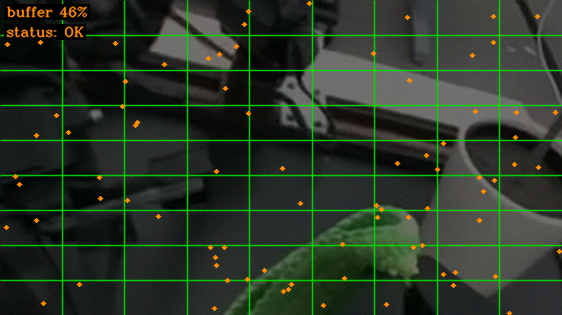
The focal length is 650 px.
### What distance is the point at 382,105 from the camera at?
73.4cm

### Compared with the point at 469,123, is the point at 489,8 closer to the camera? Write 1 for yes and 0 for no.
0

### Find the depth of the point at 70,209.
35.7cm

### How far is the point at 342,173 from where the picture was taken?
65.3cm

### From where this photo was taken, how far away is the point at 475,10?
282.6cm

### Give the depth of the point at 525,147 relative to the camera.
56.4cm

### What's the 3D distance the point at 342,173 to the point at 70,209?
34.5cm

